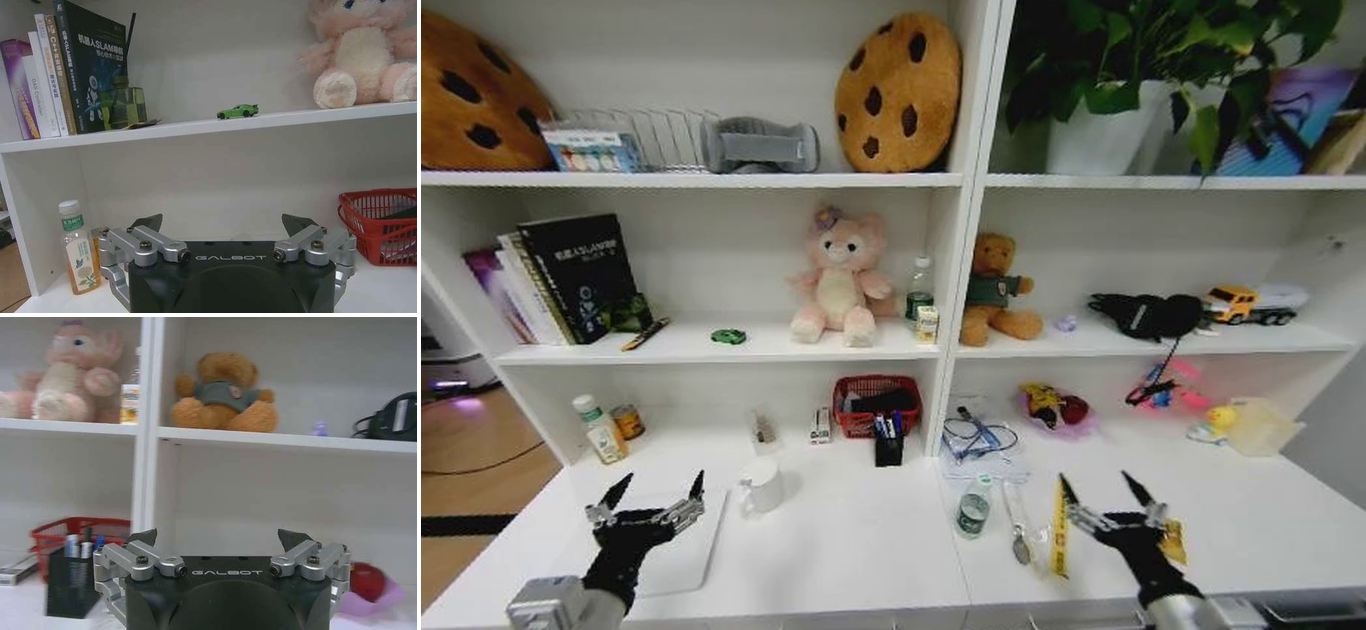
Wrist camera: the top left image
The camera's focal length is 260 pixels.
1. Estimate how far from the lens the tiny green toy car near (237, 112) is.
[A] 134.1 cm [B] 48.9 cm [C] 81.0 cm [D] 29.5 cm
[B]
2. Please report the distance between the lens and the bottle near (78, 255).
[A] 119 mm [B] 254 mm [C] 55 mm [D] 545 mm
[D]
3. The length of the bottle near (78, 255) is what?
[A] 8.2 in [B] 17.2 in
[A]
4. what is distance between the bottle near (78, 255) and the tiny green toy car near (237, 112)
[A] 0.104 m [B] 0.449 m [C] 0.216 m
[B]
